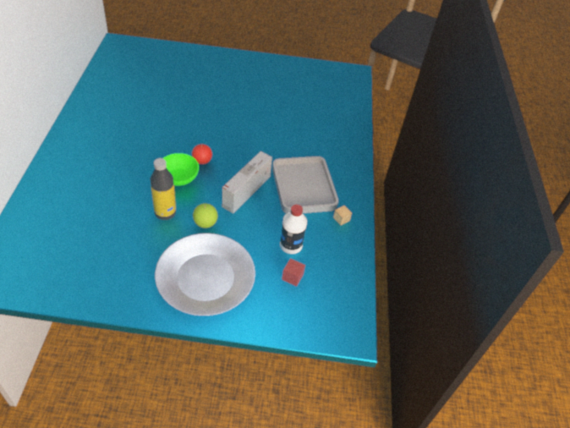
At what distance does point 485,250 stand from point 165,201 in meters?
0.794

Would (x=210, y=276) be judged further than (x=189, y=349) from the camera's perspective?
No

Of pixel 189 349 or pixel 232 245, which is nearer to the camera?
pixel 232 245

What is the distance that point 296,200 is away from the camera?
5.216ft

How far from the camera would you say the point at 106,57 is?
1971 millimetres

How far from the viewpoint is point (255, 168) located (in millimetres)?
1548

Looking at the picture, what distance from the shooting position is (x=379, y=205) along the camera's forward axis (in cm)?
244.3

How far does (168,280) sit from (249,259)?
211 millimetres

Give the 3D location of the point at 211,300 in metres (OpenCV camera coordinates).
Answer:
(-0.179, 0.212, 1.344)

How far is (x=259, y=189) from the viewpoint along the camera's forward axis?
160.9 cm

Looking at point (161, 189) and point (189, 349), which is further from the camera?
point (189, 349)

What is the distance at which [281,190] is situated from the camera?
5.194 ft

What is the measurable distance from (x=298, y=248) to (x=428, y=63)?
0.931 metres

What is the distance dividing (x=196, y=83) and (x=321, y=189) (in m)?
0.637

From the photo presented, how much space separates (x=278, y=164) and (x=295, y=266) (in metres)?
0.408

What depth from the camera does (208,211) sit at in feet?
4.786

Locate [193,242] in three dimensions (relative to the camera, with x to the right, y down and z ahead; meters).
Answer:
(-0.240, 0.074, 1.440)

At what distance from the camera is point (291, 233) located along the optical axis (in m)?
1.406

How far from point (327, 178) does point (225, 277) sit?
18.15 inches

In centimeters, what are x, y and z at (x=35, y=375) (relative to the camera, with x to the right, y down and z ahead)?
(-81.9, 53.3, 179.5)

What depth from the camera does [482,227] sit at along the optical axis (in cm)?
124.2
